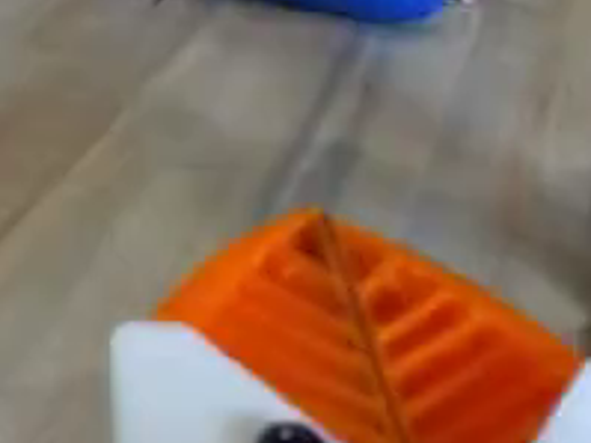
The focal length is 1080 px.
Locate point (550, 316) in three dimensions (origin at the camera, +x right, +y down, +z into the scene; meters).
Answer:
(0.105, 0.040, 0.499)

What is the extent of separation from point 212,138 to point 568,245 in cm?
17.4

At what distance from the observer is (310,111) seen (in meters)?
0.590

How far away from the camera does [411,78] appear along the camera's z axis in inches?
25.63

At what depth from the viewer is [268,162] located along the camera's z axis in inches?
21.16

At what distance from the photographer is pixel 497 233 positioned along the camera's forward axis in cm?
54.2

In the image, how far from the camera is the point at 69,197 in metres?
0.469

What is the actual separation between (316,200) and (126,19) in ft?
0.592

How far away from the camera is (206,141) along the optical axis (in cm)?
53.7

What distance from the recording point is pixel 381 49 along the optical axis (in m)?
0.674

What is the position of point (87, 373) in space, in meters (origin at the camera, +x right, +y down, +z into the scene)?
(-0.075, 0.055, 0.387)

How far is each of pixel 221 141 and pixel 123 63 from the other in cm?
8.1

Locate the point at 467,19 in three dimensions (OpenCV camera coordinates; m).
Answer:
(0.108, -0.132, 0.745)

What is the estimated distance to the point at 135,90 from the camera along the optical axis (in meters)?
0.558

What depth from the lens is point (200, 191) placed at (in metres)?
0.500
